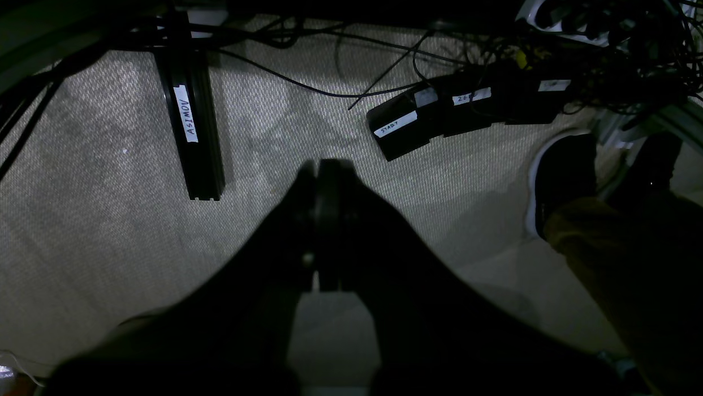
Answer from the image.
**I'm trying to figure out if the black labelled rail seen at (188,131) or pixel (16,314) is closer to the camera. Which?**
black labelled rail seen at (188,131)

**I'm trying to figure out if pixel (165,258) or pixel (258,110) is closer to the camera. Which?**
pixel (258,110)

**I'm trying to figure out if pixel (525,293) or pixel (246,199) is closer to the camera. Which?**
pixel (246,199)

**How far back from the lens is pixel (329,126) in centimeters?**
57.1

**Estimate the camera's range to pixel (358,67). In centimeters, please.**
52.1

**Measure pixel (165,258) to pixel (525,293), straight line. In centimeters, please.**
102.8

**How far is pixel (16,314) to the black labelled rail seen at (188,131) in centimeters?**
72.8

